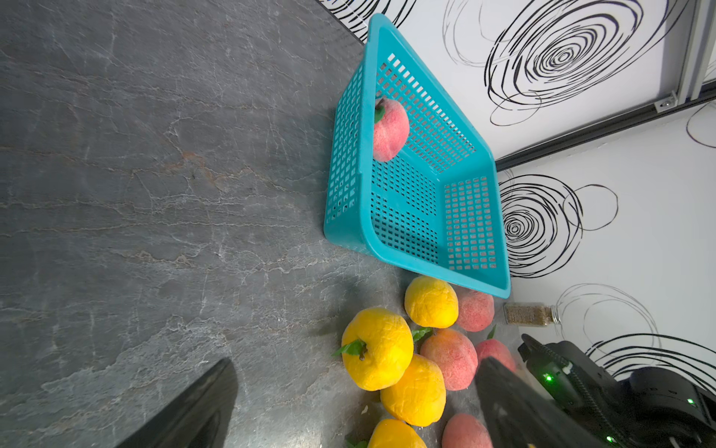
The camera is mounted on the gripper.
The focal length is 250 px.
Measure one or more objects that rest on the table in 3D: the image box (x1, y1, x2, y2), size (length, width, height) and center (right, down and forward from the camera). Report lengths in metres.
yellow fruit: [341, 307, 414, 391]; [0.069, 0.045, 0.074]; [0.010, 0.122, 0.264] m

